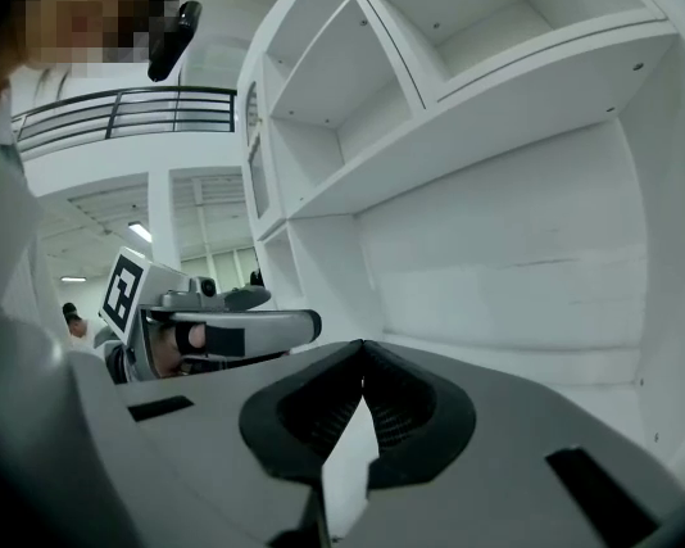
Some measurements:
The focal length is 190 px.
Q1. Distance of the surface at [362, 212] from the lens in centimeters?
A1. 60.1 cm

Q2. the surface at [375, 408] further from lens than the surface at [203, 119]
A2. no

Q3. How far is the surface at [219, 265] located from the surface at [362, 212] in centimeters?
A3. 428.3 cm

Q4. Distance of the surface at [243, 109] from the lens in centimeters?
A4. 62.7 cm

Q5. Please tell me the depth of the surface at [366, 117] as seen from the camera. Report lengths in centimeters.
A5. 47.6 cm

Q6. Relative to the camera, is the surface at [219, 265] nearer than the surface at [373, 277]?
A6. no

